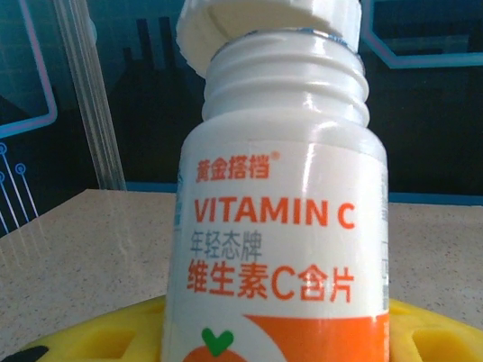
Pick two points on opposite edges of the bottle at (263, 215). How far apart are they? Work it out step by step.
Real span ~ 3.8 cm
Edge pixels: (176, 215), (387, 215)
Span in pixels = 387 - 176 = 211 px
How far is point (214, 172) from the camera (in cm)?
5.7
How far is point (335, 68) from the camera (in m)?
0.07
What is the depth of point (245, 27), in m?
0.07
